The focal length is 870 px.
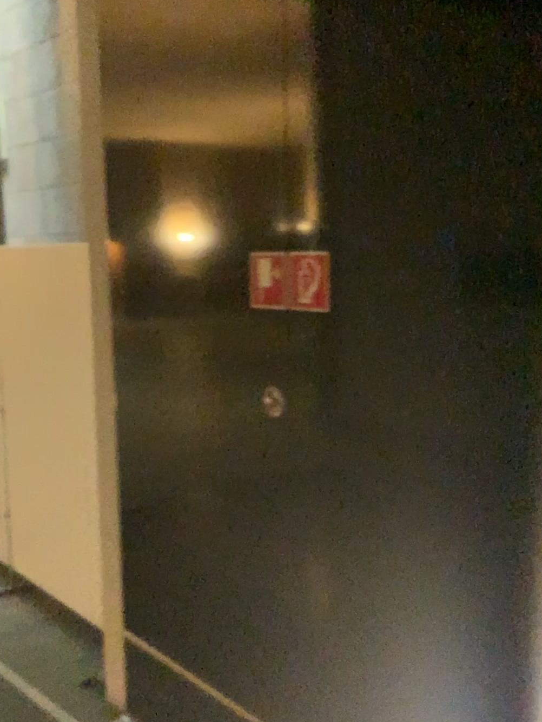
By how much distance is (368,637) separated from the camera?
220 centimetres

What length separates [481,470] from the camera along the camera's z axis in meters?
1.89

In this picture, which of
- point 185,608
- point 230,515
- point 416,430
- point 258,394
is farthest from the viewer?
point 185,608

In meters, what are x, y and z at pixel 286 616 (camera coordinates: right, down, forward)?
(0.04, 0.73, 2.48)

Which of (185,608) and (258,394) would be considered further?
(185,608)

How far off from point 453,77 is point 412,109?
122mm

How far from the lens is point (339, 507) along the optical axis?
2246mm

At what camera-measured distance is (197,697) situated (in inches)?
119

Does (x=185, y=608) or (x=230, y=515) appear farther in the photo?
(x=185, y=608)

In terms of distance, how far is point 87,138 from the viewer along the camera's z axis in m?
3.13

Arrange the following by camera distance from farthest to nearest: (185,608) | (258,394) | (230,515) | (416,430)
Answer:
(185,608)
(230,515)
(258,394)
(416,430)

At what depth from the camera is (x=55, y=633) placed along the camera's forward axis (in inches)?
166

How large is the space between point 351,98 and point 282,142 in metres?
0.25

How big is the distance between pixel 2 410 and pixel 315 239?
10.1ft

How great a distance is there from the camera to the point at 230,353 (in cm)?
257

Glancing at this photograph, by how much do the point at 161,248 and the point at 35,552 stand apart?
2463mm

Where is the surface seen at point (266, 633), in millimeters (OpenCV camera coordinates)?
(-13, 808, 2592)

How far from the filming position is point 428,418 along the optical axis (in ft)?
6.52

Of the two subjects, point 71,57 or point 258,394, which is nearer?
point 258,394

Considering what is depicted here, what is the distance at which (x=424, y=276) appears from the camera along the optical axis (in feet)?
6.40

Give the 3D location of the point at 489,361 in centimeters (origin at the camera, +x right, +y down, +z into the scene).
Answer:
(45, 0, 183)

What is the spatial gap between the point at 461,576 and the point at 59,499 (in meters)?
2.94

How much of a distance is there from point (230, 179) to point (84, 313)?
187 cm
